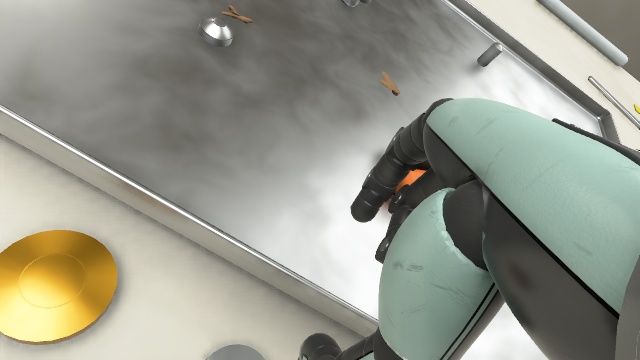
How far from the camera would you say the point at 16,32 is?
0.831ft

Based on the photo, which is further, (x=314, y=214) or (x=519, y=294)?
(x=314, y=214)

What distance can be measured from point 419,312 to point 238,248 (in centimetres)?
15.3

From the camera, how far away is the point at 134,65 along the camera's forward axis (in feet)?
0.93

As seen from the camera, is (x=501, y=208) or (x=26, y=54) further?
(x=26, y=54)

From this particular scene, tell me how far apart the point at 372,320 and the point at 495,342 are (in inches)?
5.38

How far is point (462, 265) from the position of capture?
84 millimetres

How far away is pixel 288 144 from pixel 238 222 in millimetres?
87

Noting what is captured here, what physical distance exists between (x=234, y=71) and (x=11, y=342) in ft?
0.78

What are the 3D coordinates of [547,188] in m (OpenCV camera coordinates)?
(0.040, 0.002, 0.068)

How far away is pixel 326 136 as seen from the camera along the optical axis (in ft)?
1.12

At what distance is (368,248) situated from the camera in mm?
300

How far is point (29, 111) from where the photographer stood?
0.23 m

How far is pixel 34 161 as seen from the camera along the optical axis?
22.4 cm

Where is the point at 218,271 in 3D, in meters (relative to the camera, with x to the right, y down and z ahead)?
(-0.064, 0.058, 0.242)

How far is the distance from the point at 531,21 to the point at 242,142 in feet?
2.77

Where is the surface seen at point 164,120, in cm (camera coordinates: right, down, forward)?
(-11.0, -4.2, 27.2)

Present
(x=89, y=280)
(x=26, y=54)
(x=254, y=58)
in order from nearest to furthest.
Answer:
(x=89, y=280) < (x=26, y=54) < (x=254, y=58)

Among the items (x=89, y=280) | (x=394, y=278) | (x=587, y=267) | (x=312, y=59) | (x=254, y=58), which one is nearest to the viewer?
(x=587, y=267)

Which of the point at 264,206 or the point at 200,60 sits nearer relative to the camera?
the point at 264,206

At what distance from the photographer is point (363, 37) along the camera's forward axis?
46.3 centimetres

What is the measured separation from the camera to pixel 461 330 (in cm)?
9.1

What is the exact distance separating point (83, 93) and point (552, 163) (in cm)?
27.5
